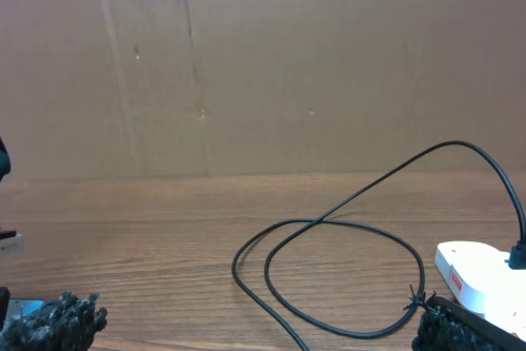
Operator: Estimate the distance from the fingertips to the white socket at x=482, y=270. No need to be exact. Reply in plain English.
Robot: The fingertips are 30cm from the white socket at x=482, y=270.
Operator: What is the current distance between the fingertips and the thin black charger at x=521, y=254? No need to be exact. Reply in plain English.
Robot: Close to 32cm.
